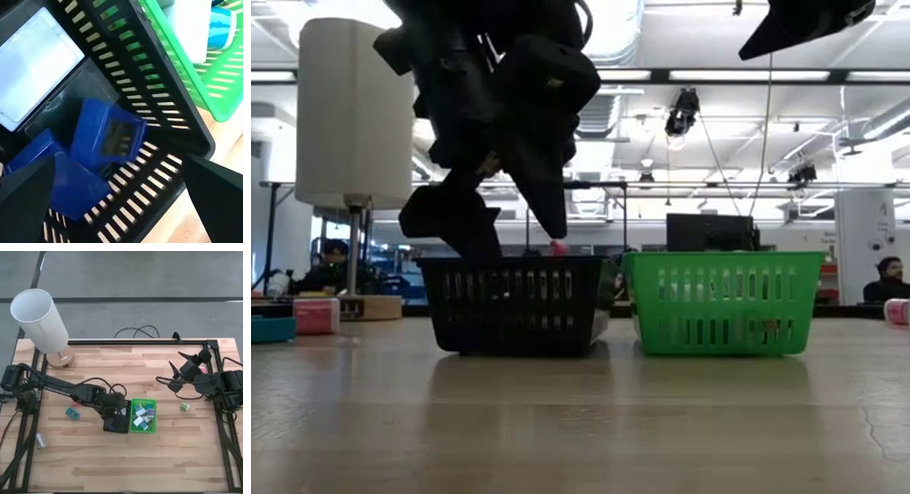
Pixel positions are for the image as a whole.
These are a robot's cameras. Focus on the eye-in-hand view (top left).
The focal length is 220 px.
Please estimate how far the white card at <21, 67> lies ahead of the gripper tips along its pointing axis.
22 mm

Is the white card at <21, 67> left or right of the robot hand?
left

